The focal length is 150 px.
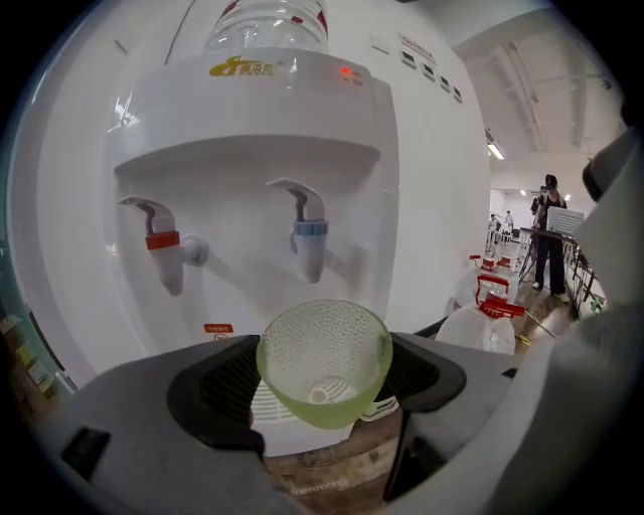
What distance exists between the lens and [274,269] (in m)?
0.151

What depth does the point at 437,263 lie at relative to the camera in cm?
60.6

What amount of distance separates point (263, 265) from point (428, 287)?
73.8 centimetres

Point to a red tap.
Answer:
(162, 246)

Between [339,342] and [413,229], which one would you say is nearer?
[339,342]

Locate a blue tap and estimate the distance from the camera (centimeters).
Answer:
(307,234), 10.5 centimeters

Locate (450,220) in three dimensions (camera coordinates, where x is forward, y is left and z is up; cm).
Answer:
(58.1, -60.5, 17.5)

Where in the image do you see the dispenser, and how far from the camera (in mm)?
(253, 152), 109 mm

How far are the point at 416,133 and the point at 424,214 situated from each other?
325 millimetres

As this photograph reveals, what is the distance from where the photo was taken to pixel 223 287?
0.142 metres

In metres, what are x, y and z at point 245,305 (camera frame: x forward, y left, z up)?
(0.152, 0.084, -0.052)

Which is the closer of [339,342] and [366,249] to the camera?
[339,342]

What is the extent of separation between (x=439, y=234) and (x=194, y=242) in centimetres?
78.9

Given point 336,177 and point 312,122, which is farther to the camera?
point 336,177

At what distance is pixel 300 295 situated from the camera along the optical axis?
0.166 metres

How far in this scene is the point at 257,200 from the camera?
0.428ft

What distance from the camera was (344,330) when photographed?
0.346ft

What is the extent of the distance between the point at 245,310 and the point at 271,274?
0.174 ft

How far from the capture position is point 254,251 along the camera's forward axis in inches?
5.58

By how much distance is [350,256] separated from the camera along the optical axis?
165mm

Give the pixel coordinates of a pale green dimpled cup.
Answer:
(324,359)
